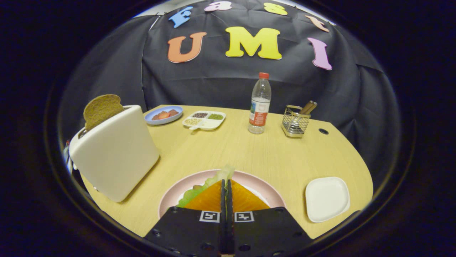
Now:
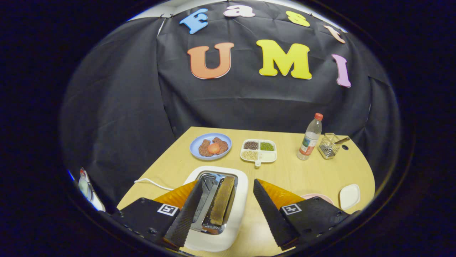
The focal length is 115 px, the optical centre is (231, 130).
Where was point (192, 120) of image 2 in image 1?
[164, 99]
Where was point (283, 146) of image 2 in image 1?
[236, 119]
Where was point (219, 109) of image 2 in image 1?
[187, 89]
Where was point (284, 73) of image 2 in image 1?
[250, 54]
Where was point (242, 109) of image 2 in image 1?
[207, 88]
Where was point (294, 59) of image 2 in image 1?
[262, 41]
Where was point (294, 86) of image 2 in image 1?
[262, 65]
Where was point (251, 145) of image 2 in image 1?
[200, 115]
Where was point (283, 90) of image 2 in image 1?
[250, 69]
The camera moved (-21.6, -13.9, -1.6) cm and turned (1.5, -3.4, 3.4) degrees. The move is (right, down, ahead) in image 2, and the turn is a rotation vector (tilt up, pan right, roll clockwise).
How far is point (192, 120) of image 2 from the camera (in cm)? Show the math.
Match in image 1: (164, 99)
Lens distortion: too large to triangulate
Depth by eye ~ 86.6 cm
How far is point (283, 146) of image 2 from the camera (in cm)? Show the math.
Match in image 1: (236, 119)
Lens distortion: too large to triangulate
Depth by eye ~ 53.5 cm
